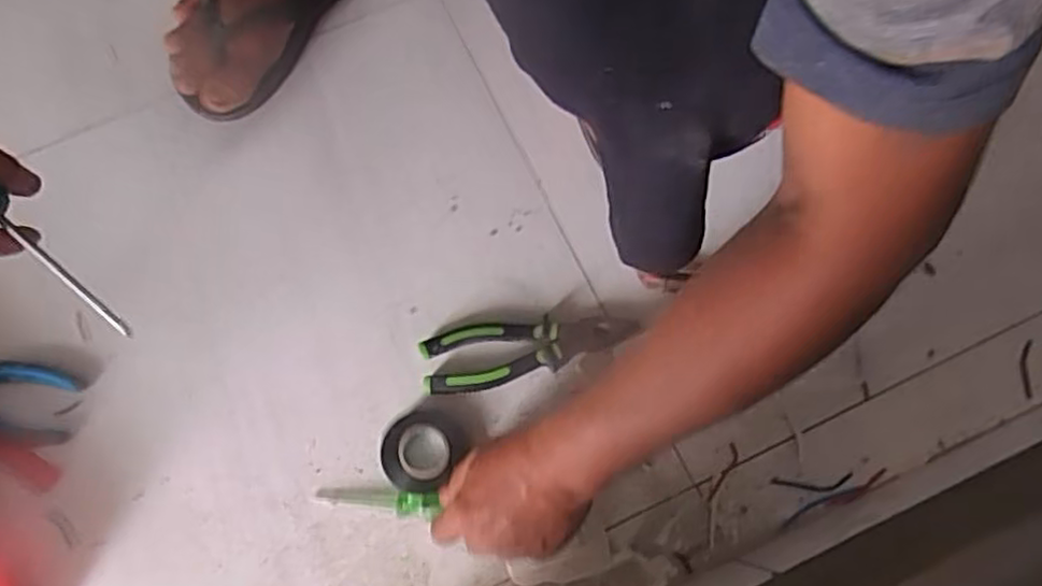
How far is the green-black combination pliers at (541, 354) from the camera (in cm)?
59.1
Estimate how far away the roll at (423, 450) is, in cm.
57.5
